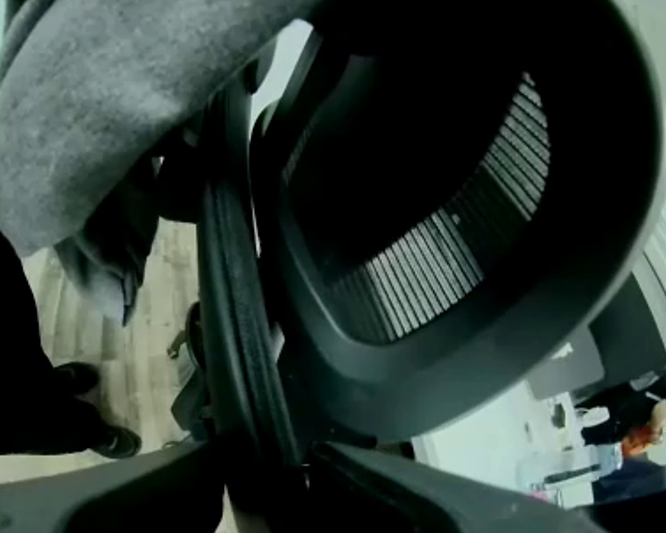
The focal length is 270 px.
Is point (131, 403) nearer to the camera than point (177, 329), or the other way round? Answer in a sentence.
Pretty sure it's point (131, 403).
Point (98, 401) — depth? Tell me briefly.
Roughly 0.686 m.
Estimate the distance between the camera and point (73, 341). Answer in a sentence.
Its depth is about 0.745 m.
